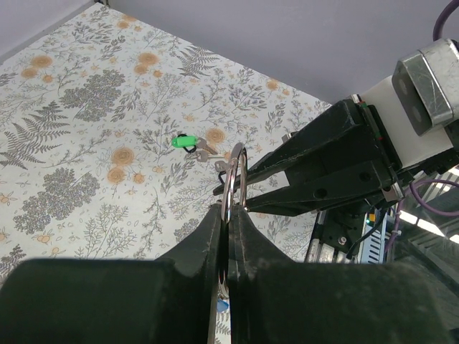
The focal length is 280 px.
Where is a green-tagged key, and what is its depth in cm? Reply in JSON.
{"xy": [182, 141], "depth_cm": 54.0}
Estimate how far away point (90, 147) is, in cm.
50.2
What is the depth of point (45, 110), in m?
0.525
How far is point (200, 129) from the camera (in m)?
0.571
